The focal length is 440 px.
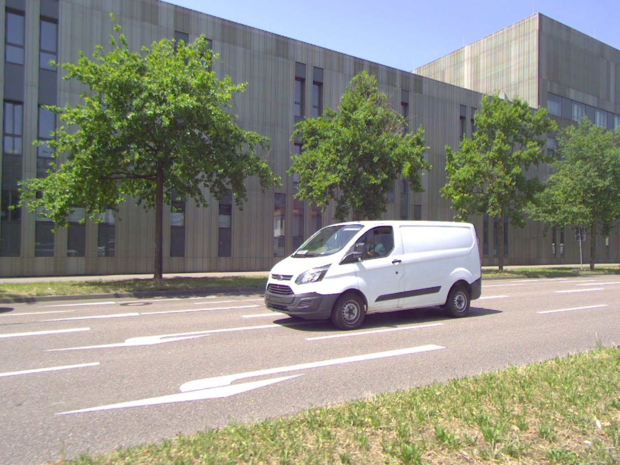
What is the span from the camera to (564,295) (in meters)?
13.0

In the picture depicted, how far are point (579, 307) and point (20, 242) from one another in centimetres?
2111

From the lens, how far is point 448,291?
936 centimetres

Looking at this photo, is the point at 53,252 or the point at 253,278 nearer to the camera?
the point at 253,278

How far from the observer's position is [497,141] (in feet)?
81.8

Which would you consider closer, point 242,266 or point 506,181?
point 242,266

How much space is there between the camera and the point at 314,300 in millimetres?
7902

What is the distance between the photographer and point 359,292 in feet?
26.3

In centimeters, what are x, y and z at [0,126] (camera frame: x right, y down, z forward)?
(-1372, -451, 1916)

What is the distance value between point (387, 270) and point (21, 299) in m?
10.5

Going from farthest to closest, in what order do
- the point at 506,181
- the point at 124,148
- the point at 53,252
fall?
the point at 506,181
the point at 53,252
the point at 124,148

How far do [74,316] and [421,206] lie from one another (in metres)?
27.3

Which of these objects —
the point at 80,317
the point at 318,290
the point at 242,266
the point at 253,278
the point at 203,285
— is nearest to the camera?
the point at 318,290

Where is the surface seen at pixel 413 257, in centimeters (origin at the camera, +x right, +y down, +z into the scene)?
(204, 48, 882)

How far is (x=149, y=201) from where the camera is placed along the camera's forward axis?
19741 mm

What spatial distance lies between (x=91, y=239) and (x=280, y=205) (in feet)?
34.8

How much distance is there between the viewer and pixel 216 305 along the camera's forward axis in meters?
10.9

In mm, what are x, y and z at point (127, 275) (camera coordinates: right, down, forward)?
(-7646, 1746, 18269)

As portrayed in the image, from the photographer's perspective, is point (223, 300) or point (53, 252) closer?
point (223, 300)

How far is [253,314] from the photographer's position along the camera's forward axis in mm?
9165

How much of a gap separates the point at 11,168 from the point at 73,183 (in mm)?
8225

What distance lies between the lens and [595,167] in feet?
99.2

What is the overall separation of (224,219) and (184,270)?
3.70 metres
